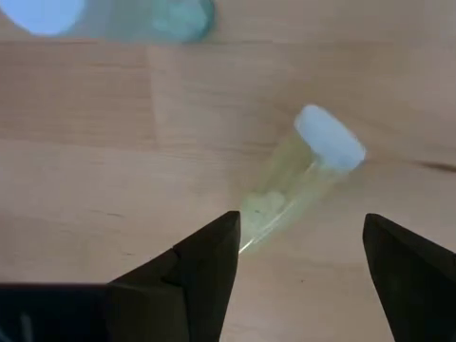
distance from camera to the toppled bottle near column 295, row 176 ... 12.6 centimeters.
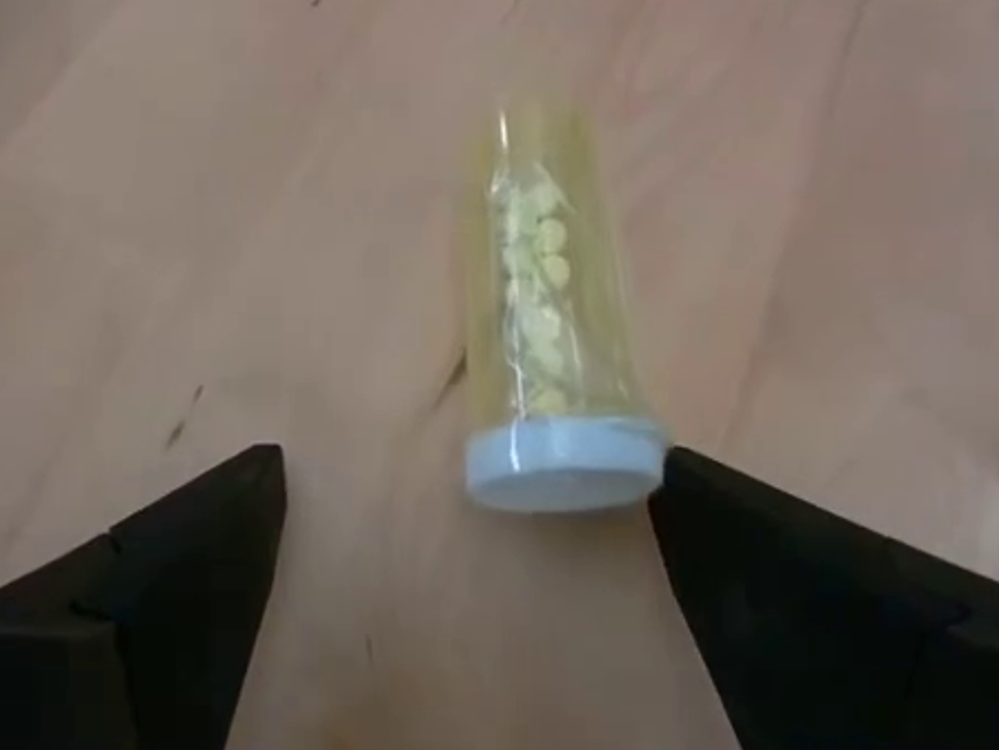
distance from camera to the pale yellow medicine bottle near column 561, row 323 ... 11.0 centimeters.
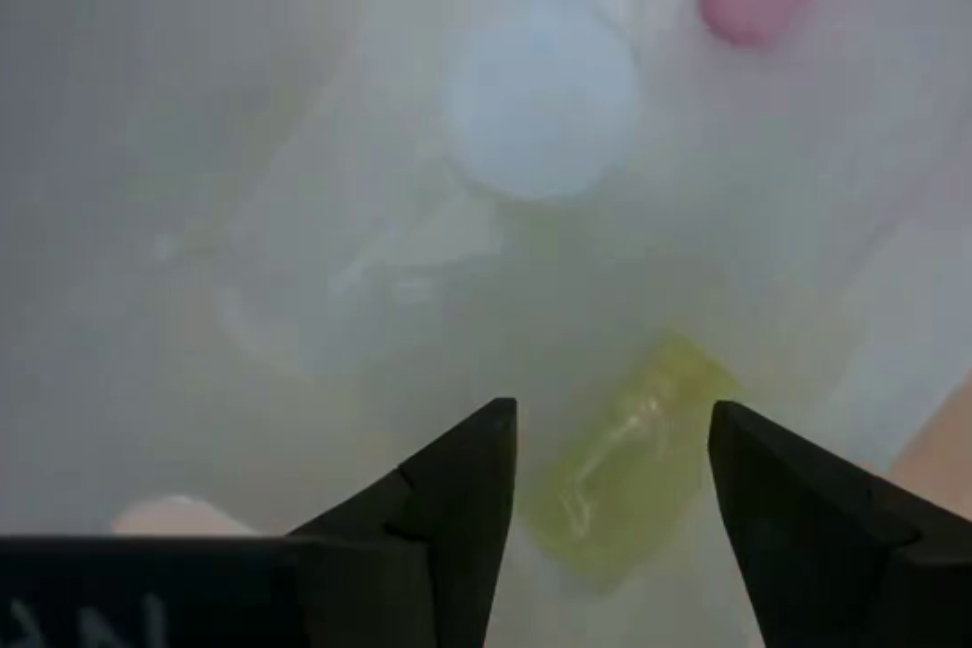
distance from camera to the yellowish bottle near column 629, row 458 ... 15.1 centimeters.
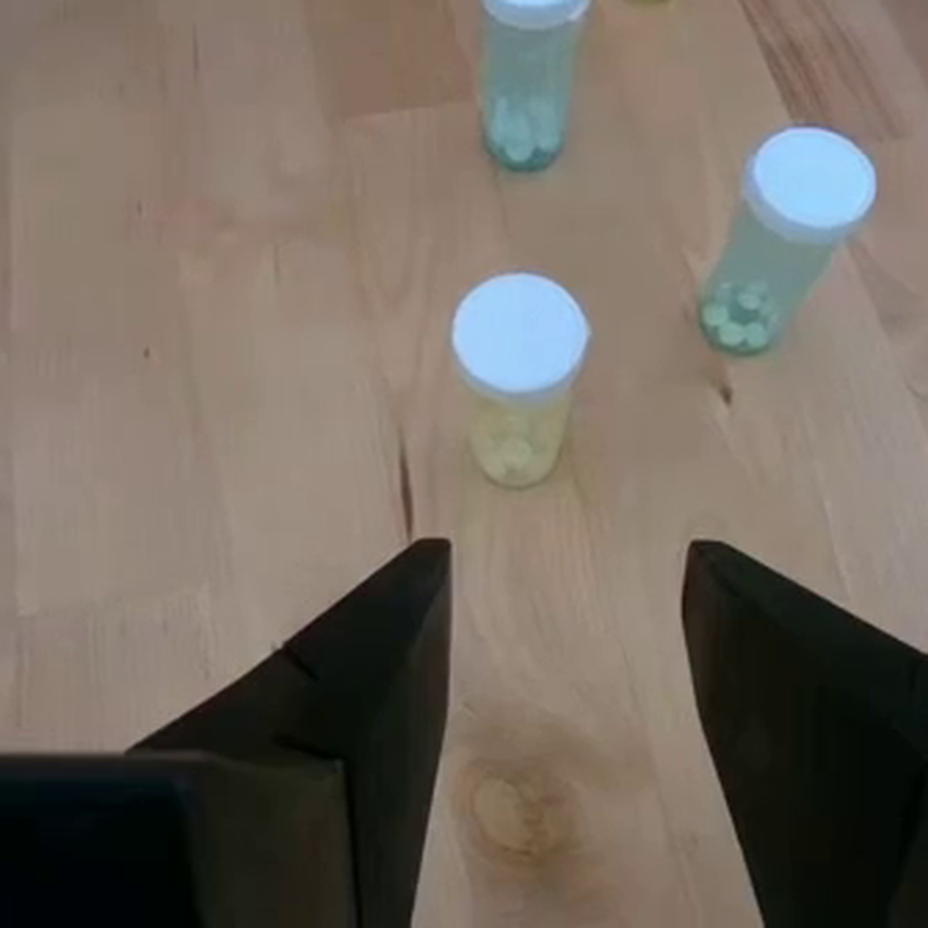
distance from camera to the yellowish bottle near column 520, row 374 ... 17.8 centimeters.
